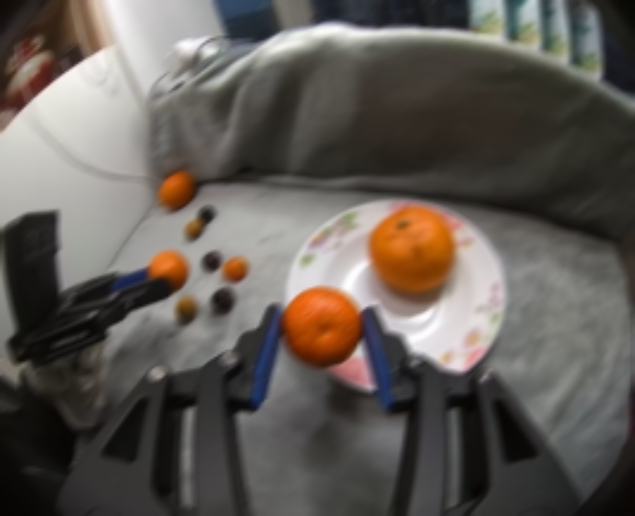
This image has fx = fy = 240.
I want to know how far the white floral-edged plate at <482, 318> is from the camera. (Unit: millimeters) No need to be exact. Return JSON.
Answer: {"value_mm": 149}
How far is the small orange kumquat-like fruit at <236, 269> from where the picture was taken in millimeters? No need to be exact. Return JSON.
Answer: {"value_mm": 251}
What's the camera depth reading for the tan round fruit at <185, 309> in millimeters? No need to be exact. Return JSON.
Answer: {"value_mm": 230}
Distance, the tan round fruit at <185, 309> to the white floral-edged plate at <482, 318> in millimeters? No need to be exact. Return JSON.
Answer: {"value_mm": 279}
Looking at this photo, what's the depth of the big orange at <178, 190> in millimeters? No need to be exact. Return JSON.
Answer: {"value_mm": 377}
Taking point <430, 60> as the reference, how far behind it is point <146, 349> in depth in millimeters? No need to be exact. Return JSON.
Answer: {"value_mm": 69}
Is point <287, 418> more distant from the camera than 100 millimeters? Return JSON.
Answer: {"value": true}
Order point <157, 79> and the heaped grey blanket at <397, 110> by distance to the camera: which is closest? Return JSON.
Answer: {"value": "heaped grey blanket at <397, 110>"}
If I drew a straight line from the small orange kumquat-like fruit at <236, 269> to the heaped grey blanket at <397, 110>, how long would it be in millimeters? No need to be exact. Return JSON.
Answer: {"value_mm": 235}
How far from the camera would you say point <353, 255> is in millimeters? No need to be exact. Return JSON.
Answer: {"value_mm": 232}
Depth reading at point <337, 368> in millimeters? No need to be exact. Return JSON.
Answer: {"value_mm": 152}
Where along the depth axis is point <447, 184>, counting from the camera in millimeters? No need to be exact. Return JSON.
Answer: {"value_mm": 253}
